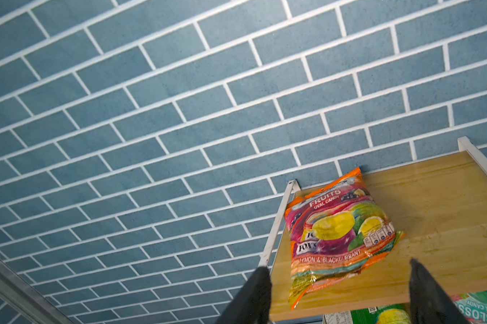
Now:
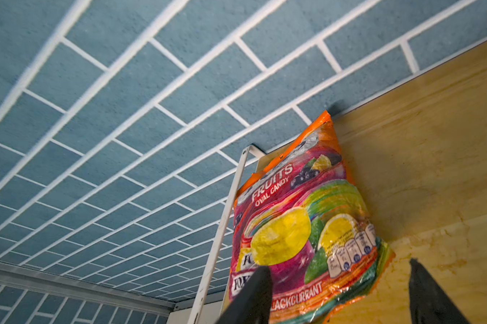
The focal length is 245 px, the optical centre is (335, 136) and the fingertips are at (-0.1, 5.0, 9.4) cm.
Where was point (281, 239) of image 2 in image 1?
[332, 228]
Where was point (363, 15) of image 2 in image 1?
[393, 121]
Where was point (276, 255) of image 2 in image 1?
[329, 235]
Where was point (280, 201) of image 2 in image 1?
[333, 207]
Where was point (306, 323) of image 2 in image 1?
[348, 270]
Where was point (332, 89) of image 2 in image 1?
[363, 156]
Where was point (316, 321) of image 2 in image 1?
[354, 269]
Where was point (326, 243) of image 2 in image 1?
[364, 230]
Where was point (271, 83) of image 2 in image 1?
[328, 142]
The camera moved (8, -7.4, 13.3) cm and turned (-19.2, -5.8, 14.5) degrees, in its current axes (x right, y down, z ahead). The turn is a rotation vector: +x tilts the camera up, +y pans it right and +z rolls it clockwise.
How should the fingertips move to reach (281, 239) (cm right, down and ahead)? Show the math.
In image 1: (332, 228)
Lens distortion: small
Corrected for the turn = (332, 228) rotated by (19.2, 5.8, -14.5) degrees = (368, 138)
Disparity in y = 138 - 239 = -101 px
Pixels from centre = 138 - 136 = 2 px
Depth = (focal length * move down - pixels from centre * move ahead) / disparity = (245 * (-7.4) - 2 * 13.3) / (-101) = (-1813 - 26.6) / (-101) = -1839.6 / (-101) = 18.2 cm
Right of the camera: about -4.0 cm
Down from the camera: about 7.2 cm
Offset = (right, down, depth) - fingertips = (-4.0, 7.2, 18.2) - (-0.1, 5.0, 9.4) = (-3.9, 2.2, 8.8) cm
Is that point where the fingertips would close? no
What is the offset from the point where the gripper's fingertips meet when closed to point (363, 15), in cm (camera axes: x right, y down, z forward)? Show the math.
In image 1: (393, 121)
Lens distortion: small
Corrected for the turn = (393, 121) rotated by (19.2, 5.8, -14.5) degrees = (409, 12)
Disparity in x = 409 - 363 = 46 px
Pixels from centre = 409 - 335 = 74 px
Depth = (focal length * move right - pixels from centre * move ahead) / disparity = (245 * 8 - 74 * 13.3) / 46 = (1960 - 984.2) / 46 = 975.8 / 46 = 21.2 cm
Right of the camera: about 2.5 cm
Down from the camera: about -9.8 cm
Offset = (right, down, depth) - fingertips = (2.5, -9.8, 21.2) - (-0.1, 5.0, 9.4) = (2.6, -14.8, 11.8) cm
Is that point where the fingertips would close? no
